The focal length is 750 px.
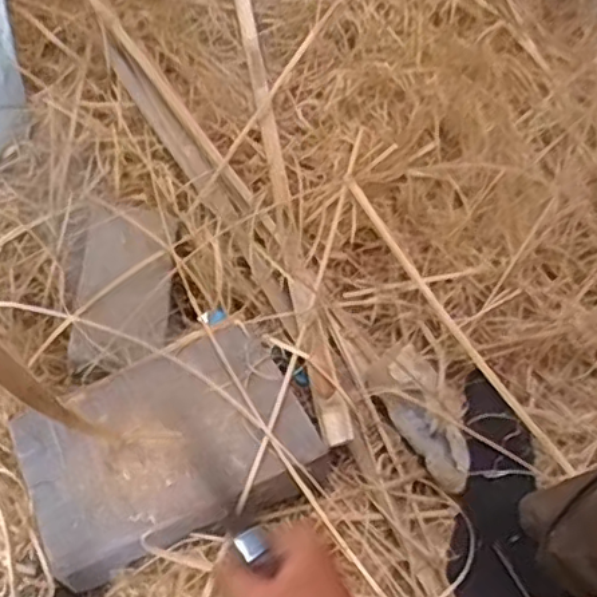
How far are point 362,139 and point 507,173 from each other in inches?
6.70

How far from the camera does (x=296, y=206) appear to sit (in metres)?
0.91

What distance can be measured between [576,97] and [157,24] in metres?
0.56

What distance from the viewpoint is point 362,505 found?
0.76 meters

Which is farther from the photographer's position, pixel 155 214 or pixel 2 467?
pixel 155 214

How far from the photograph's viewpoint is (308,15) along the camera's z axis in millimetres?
1076

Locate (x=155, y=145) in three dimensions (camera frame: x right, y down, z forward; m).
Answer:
(-0.181, -0.193, 0.946)

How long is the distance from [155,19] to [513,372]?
2.234ft

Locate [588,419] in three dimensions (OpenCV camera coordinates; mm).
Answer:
(320, 136, 859)

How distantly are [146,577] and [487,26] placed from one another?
2.459 feet

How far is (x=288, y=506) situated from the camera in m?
0.75

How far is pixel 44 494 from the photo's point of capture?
683mm

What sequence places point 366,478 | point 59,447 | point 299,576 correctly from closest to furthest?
point 299,576 < point 59,447 < point 366,478

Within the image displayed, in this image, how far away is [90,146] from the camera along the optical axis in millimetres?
917

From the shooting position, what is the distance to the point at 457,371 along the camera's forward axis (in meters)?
0.87

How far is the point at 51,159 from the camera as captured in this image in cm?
89.9

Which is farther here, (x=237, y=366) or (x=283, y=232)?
(x=283, y=232)

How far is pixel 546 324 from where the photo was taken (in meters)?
0.88

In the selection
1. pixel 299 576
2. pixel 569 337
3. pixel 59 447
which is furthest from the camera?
pixel 569 337

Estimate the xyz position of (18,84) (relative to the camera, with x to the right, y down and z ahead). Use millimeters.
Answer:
(-329, -251, 868)

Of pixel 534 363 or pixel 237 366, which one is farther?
pixel 534 363

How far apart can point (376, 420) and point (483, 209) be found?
0.847 ft

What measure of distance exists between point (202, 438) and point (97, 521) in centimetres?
12.6
